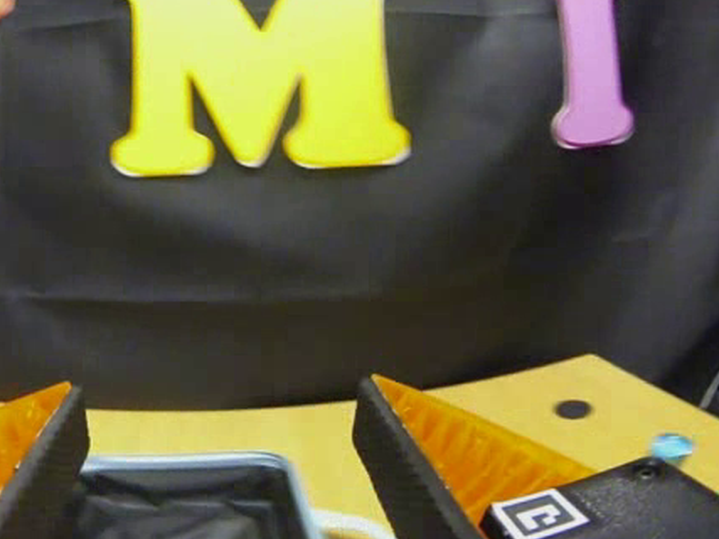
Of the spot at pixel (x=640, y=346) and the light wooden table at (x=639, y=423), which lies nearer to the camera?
the light wooden table at (x=639, y=423)
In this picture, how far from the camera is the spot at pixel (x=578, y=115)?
665 millimetres
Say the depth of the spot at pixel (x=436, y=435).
122 millimetres
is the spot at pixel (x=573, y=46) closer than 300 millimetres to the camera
no
